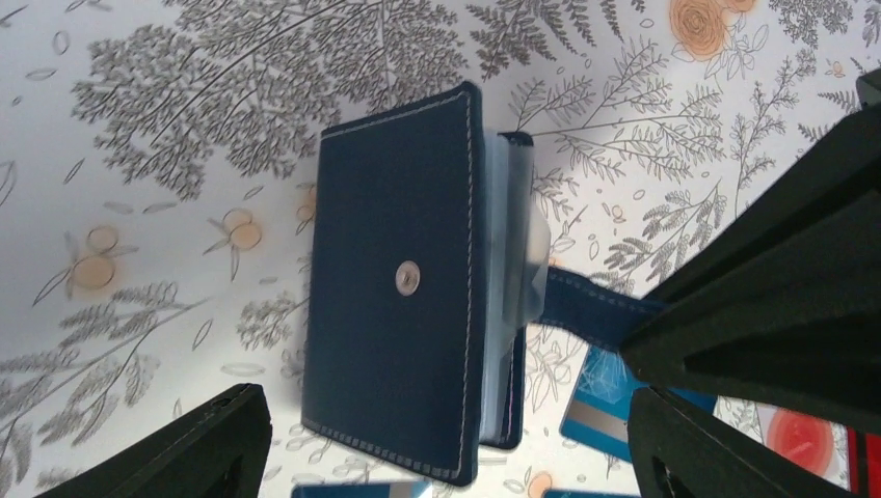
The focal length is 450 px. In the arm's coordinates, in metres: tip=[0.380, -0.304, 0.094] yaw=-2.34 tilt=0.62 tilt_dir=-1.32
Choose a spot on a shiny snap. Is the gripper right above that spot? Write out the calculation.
Shiny snap: at (408, 270)
Spot straight below the gripper: (416, 384)
Offset right in the picture ~ 0.000 m
Offset up in the picture ~ 0.030 m
Picture right, in the arm's axes = (cos(yaw), sin(yaw)) = (cos(-2.34), sin(-2.34)) = (-0.696, -0.718)
Picture up, in the arm's axes = (-sin(yaw), cos(yaw)) = (0.718, -0.696)
Move = offset right * picture right + offset up * picture up = 0.000 * (-0.696, -0.718) + 0.030 * (0.718, -0.696) = (0.022, -0.021) m
Target = tip + move = (0.380, -0.304) + (0.022, -0.021) = (0.402, -0.325) m
Length of the move = sqrt(0.022**2 + (-0.021)**2) = 0.030 m
Lined up (within 0.02 m)? 0.030 >= 0.02, so no
